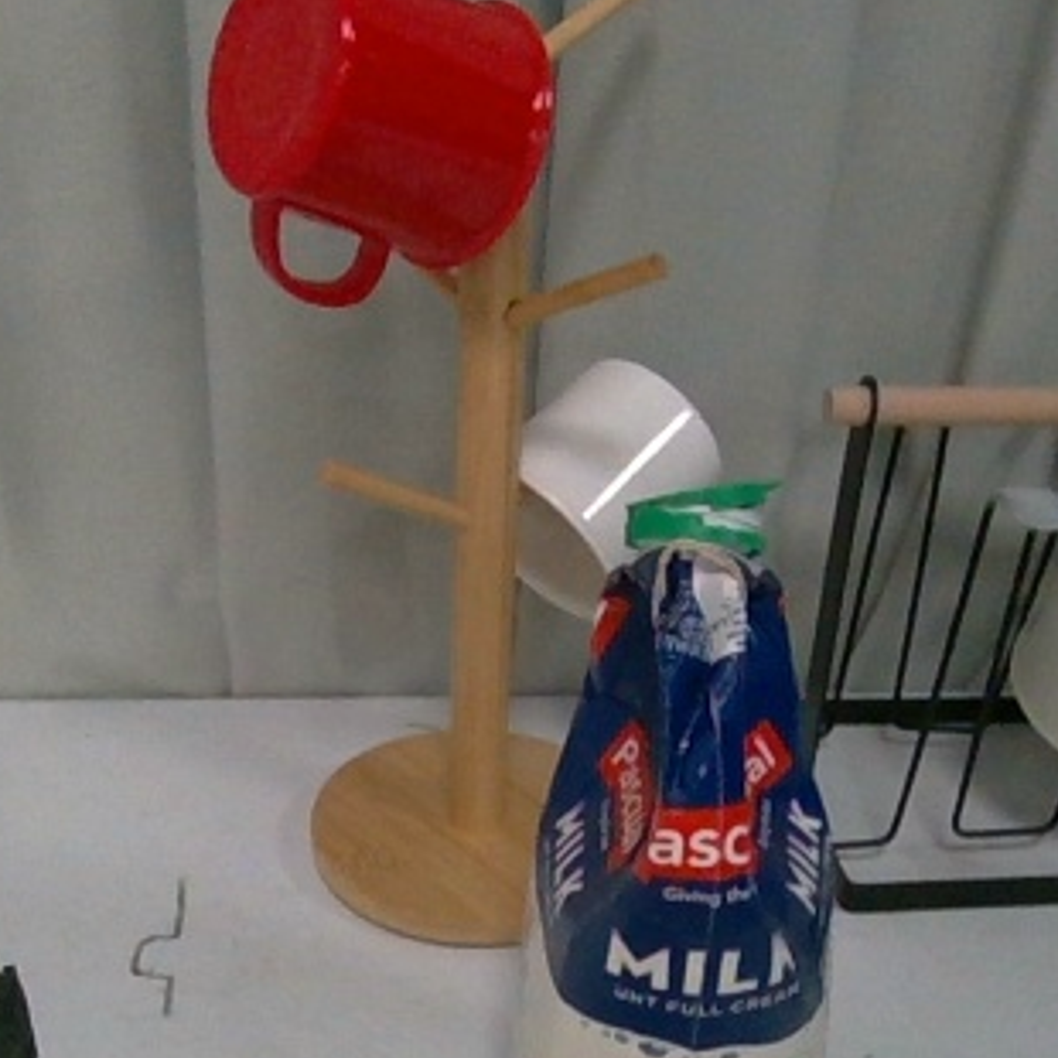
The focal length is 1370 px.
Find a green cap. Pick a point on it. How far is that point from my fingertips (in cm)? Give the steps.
Where the fingertips would meet: pixel (559, 984), depth ≈ 10.2 cm
Green cap: pixel (725, 513), depth ≈ 28.8 cm
Ahead = object depth - fingertip depth = 28.8 - 10.2 = 18.6 cm
Right of the fingertips ≈ 5.2 cm
Down from the fingertips ≈ -6.0 cm
Total distance = sqrt(ahead^2 + right^2 + down^2) = sqrt(18.6^2 + 5.2^2 + (-6.0)^2) = 20.2 cm
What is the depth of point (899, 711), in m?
0.602
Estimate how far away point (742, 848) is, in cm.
27.1
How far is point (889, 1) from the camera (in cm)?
45.2
